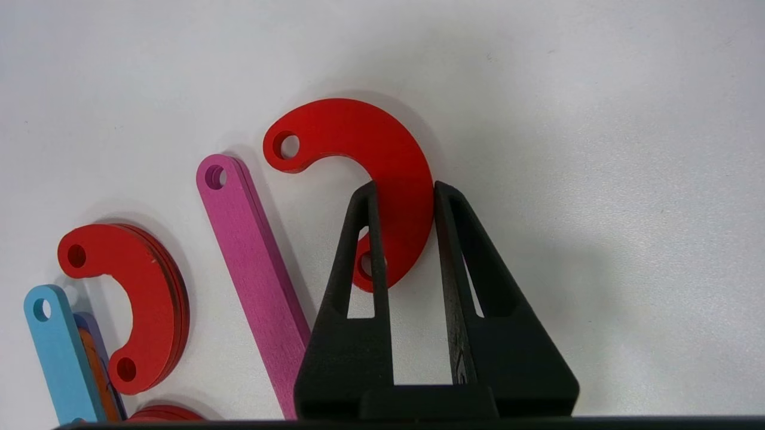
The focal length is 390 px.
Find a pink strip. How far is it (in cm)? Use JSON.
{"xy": [251, 256], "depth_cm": 13.0}
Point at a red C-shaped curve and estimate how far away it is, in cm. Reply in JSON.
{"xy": [383, 155], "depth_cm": 11.6}
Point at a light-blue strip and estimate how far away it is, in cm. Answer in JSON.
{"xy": [57, 352], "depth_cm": 14.6}
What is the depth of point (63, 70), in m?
0.16
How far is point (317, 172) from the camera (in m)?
0.13
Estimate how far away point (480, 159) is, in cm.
11.4
